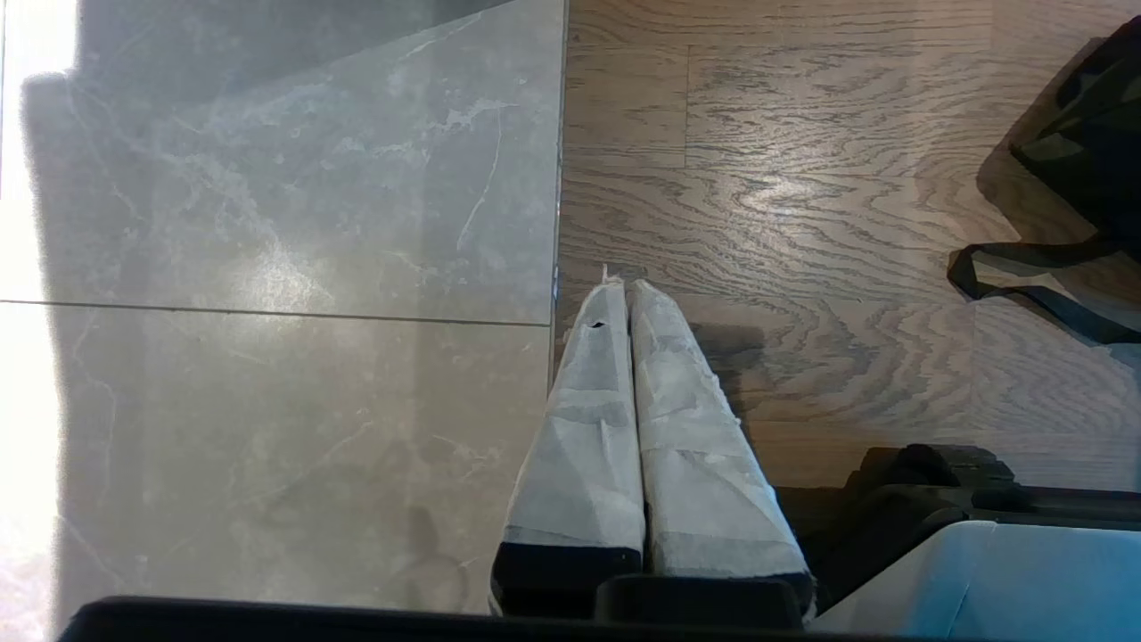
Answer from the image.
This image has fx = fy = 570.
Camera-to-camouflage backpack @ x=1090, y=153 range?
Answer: around 51.2 cm
